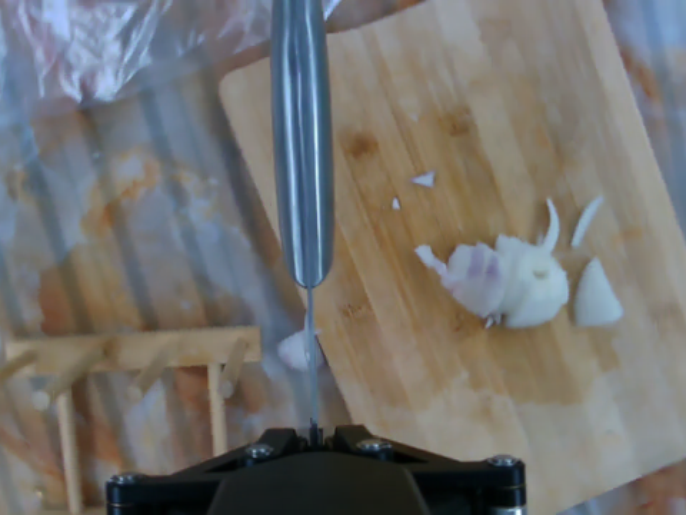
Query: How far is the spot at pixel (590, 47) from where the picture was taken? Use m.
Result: Approx. 0.404 m.
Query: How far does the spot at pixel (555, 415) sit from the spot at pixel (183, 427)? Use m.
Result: Approx. 0.243 m.
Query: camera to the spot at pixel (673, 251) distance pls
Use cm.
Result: Approx. 41.7 cm.
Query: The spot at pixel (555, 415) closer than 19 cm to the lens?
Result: No.
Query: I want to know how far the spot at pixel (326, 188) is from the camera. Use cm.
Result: Approx. 16.5 cm.
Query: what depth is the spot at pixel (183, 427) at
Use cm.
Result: Approx. 42.3 cm.
